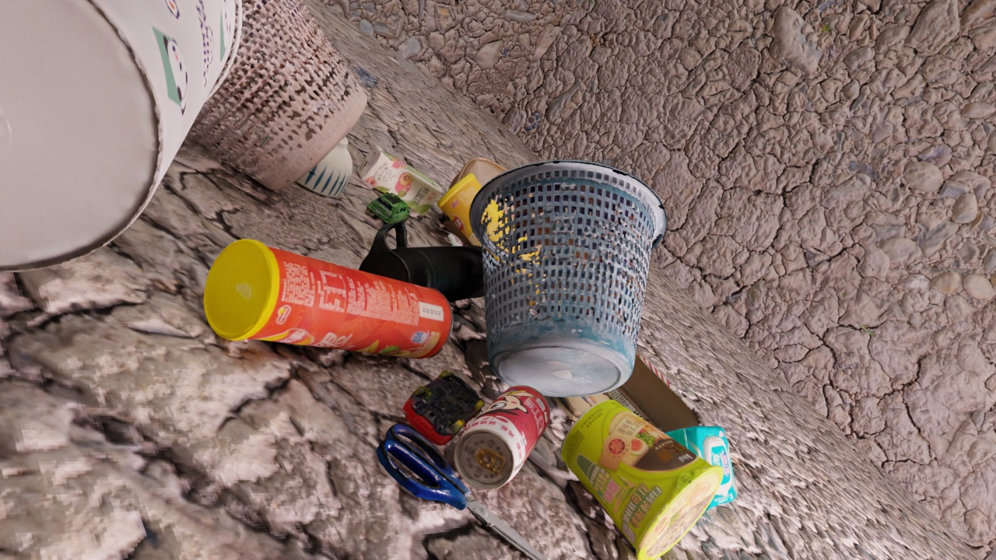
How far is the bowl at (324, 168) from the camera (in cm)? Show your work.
Edge pixels: (254, 178), (349, 153)
True span parallel to the image plane ≈ 12.5 cm
Span in pixels = sqrt((349 - 254)^2 + (178 - 153)^2) = 98 px
Focal length ≈ 710 px
Depth = focal length * true span / span in pixels = 710 * 12.5 / 98 = 90.6 cm
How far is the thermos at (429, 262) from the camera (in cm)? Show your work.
Edge pixels: (371, 245), (484, 284)
True span parallel to the image plane ≈ 13.5 cm
Span in pixels = sqrt((484 - 371)^2 + (284 - 245)^2) = 120 px
Depth = focal length * true span / span in pixels = 710 * 13.5 / 120 = 79.9 cm
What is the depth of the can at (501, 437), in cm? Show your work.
Edge pixels: (530, 387), (470, 485)
True span parallel to the image plane ≈ 9.8 cm
Span in pixels = sqrt((530 - 470)^2 + (485 - 387)^2) = 115 px
Depth = focal length * true span / span in pixels = 710 * 9.8 / 115 = 60.5 cm
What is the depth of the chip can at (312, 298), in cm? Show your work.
Edge pixels: (205, 282), (452, 323)
True span parallel to the image plane ≈ 20.4 cm
Span in pixels = sqrt((452 - 205)^2 + (323 - 282)^2) = 250 px
Depth = focal length * true span / span in pixels = 710 * 20.4 / 250 = 57.9 cm
